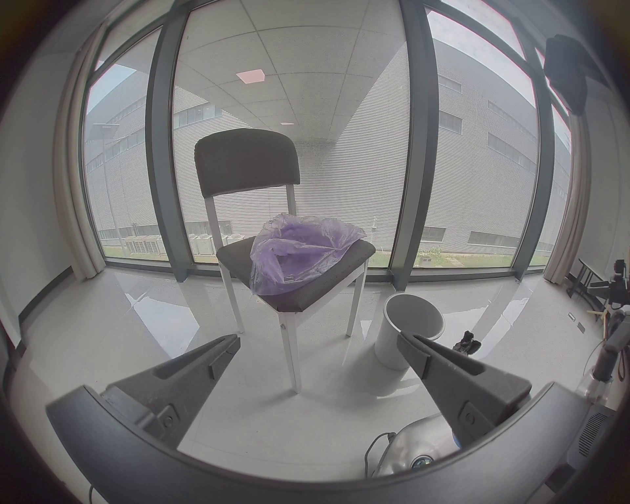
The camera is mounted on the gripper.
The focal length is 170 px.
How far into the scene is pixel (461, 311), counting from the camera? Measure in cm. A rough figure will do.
78

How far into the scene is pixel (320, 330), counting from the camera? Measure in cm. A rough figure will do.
74

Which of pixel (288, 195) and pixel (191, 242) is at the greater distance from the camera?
pixel (191, 242)

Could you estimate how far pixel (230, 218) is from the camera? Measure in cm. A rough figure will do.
98

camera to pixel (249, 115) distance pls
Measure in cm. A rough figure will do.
73

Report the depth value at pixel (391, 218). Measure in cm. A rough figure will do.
97

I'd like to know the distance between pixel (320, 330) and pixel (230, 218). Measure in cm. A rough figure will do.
82

